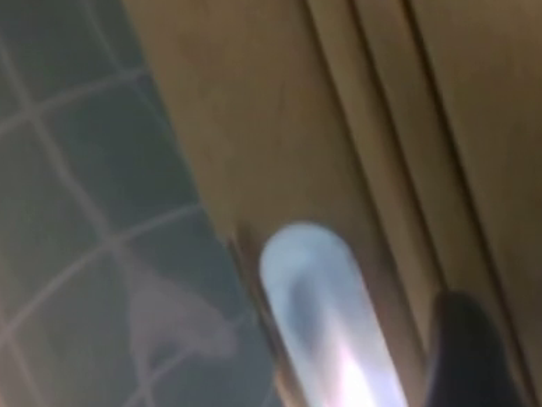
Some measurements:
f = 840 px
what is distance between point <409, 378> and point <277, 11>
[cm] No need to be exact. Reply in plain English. Point <409, 378> and point <277, 11> are 6 cm apart.
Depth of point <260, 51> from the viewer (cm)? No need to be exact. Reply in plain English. Point <260, 51> is at a depth of 11 cm.
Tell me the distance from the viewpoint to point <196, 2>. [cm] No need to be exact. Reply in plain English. The estimated depth of point <196, 2> from the camera is 11 cm.
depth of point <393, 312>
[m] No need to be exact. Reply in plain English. The distance between the lens and point <393, 312> is 0.12 m.
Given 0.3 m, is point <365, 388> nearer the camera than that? yes
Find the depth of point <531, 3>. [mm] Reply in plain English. Looking through the camera, point <531, 3> is about 101 mm away.
